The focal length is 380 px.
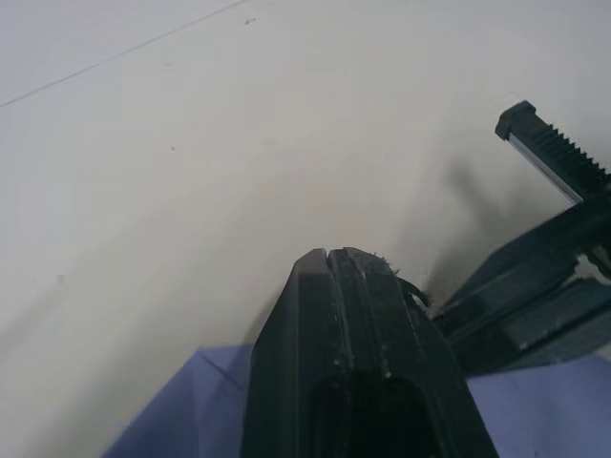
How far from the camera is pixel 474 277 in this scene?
99mm

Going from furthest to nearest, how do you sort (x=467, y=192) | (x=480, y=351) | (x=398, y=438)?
(x=467, y=192) → (x=480, y=351) → (x=398, y=438)

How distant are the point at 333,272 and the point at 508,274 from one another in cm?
5.1

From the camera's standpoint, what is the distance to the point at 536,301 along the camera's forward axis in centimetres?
8.9

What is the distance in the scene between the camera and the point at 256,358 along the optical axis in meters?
0.07

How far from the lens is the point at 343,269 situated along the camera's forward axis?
74mm

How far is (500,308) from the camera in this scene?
0.09 metres

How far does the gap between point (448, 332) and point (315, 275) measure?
0.04m

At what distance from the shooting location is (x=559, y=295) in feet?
0.29

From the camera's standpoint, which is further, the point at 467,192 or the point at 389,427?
the point at 467,192

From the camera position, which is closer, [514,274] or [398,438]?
[398,438]

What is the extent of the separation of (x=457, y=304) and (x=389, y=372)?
1.87 inches

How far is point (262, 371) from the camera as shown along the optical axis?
0.06 m

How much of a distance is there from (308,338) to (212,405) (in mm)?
48

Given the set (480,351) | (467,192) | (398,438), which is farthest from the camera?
(467,192)

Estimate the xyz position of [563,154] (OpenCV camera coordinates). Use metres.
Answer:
(0.085, -0.024, 0.122)

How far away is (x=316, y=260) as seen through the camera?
3.16 inches

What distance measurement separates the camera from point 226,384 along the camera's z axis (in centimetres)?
9.5

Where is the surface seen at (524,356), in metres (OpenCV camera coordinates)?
(0.050, 0.029, 0.085)

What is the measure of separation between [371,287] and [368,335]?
1.1 cm

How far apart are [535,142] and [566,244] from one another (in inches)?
1.99

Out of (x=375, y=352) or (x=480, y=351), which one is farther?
(x=480, y=351)

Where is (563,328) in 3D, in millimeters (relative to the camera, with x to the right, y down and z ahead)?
(59, 23, 85)
